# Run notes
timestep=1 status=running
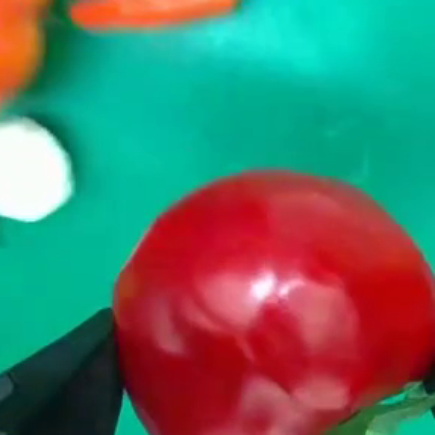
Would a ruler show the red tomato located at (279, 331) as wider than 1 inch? Yes
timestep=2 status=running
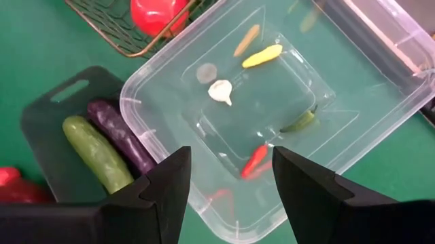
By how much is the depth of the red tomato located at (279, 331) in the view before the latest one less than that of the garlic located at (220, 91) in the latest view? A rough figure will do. 10 inches
